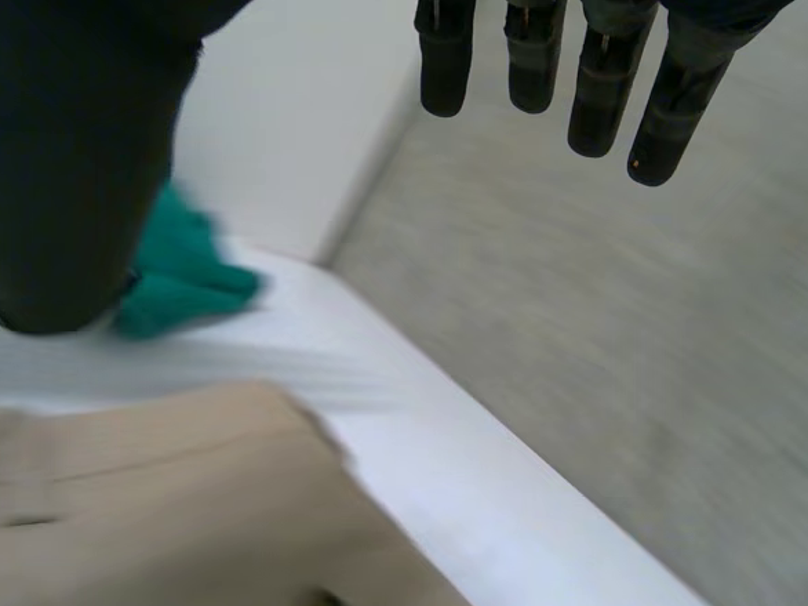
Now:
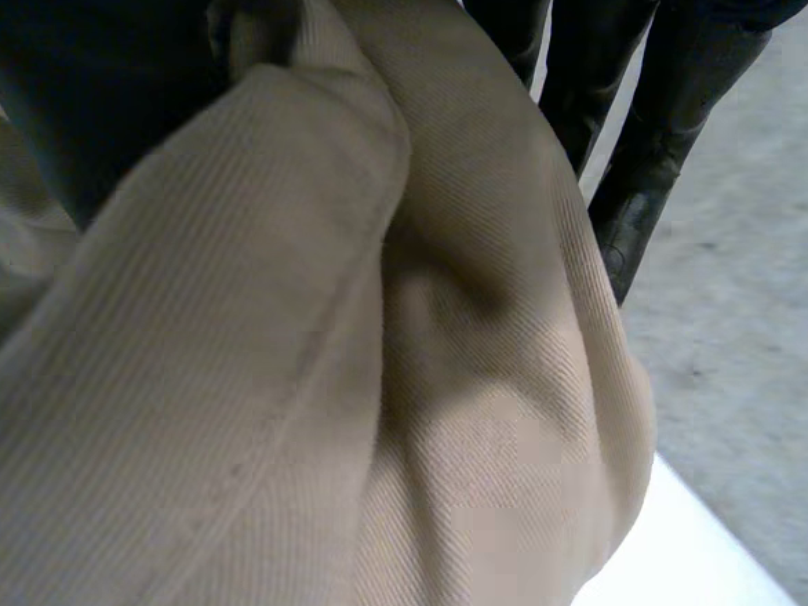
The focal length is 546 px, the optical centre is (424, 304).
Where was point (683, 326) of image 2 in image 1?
[802, 559]
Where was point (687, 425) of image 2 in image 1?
out of view
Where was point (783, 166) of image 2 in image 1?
out of view
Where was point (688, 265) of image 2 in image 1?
[791, 494]
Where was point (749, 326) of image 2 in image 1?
out of view
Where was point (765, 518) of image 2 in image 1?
out of view
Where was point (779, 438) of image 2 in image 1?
out of view
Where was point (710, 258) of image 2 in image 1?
out of view
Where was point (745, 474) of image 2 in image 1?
out of view
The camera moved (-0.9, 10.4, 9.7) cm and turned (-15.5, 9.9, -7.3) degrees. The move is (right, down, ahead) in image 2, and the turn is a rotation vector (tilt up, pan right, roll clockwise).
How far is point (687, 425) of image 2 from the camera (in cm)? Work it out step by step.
Match in image 1: out of view, so can't triangulate
Depth ≈ 50.8 cm
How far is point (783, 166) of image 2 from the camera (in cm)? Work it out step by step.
Match in image 1: out of view, so can't triangulate
Depth ≈ 47.4 cm
